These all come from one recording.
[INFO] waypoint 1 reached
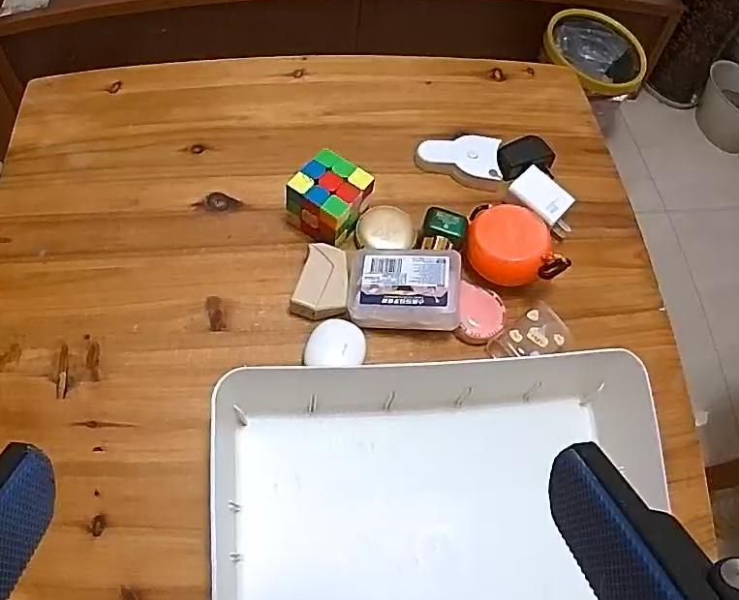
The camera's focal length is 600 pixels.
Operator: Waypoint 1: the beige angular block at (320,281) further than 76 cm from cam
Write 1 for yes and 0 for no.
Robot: 0
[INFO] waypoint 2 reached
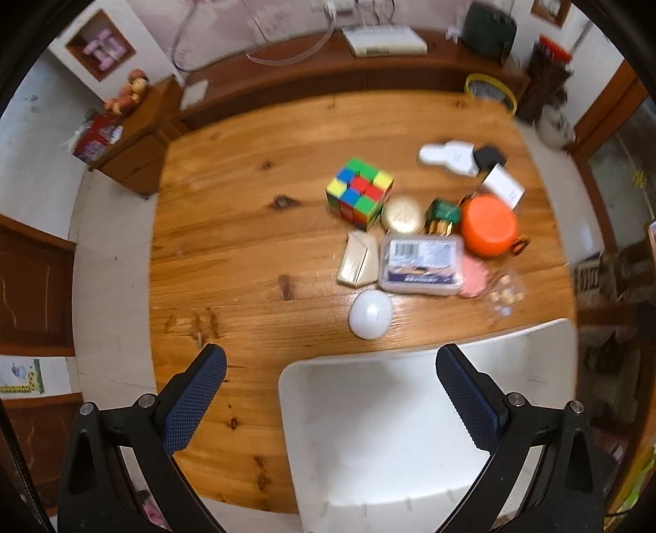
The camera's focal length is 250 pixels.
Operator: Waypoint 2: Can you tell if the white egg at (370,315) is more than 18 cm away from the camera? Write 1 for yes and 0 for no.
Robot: 1
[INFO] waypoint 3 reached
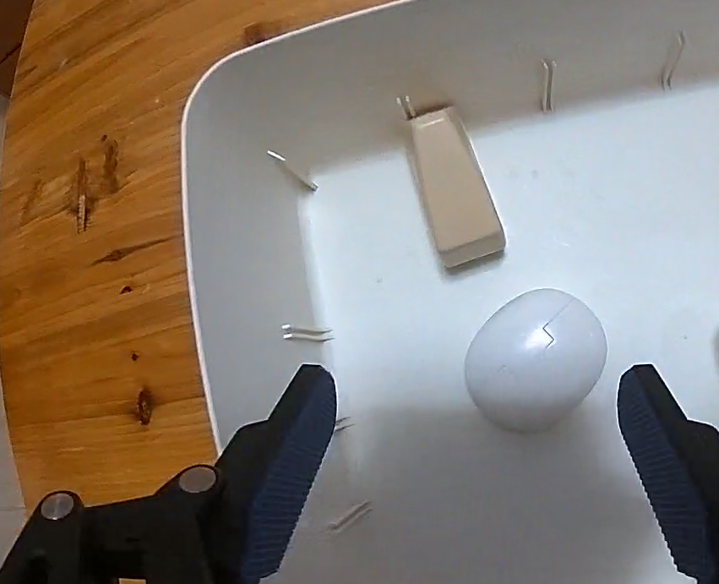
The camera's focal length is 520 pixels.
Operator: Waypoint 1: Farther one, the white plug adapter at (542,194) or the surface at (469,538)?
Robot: The white plug adapter at (542,194)
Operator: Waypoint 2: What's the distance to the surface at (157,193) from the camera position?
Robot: Around 113 cm
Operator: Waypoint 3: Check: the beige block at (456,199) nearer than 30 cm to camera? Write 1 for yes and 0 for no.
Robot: 1
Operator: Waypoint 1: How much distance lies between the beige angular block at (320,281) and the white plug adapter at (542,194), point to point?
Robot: Around 23 cm
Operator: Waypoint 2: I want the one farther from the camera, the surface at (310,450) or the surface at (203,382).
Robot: The surface at (310,450)
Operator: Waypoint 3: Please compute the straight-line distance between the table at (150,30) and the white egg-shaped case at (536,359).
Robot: Around 29 cm
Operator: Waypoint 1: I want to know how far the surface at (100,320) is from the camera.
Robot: Around 46 cm
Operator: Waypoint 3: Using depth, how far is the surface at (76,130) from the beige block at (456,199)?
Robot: Around 26 cm
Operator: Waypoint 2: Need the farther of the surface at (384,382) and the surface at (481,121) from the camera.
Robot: The surface at (481,121)
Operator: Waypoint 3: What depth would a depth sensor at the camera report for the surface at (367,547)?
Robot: Around 20 cm
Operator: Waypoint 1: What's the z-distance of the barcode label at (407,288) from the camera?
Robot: Around 46 cm
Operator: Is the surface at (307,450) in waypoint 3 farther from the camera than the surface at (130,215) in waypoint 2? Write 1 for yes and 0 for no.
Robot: 0
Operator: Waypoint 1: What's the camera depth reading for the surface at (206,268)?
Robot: Around 49 cm
